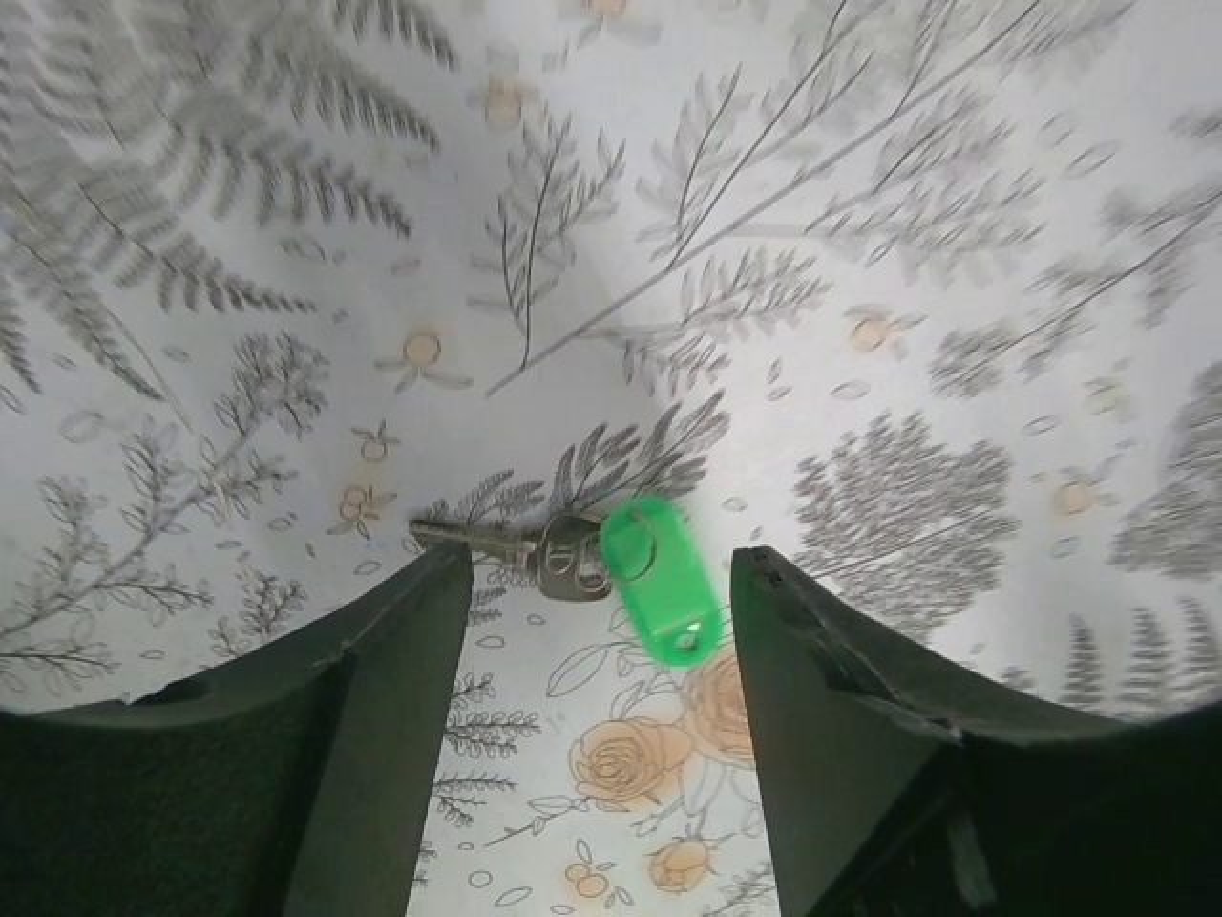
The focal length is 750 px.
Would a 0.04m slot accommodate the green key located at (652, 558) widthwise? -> yes
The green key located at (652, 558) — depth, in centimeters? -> 18.5cm
